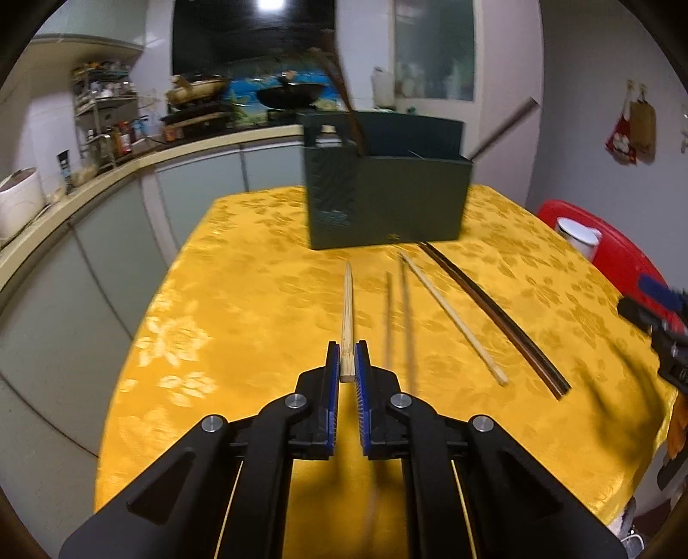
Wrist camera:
Ranking point (295, 220) and point (175, 292) by depth, the farther comes out as point (295, 220).
From where the picture was taken, point (365, 144) is about 9.8 inches away.
Seen from the camera, point (182, 177) lies at a depth of 31.7 inches.
The photo places point (428, 73) at a depth of 32.6 inches.
Seen from the camera, point (198, 149) lies at a depth of 30.0 inches.
The distance between the lens and point (308, 218) is 11.7 inches.
Point (295, 220) lies at a distance from point (308, 218) of about 4.1 inches.
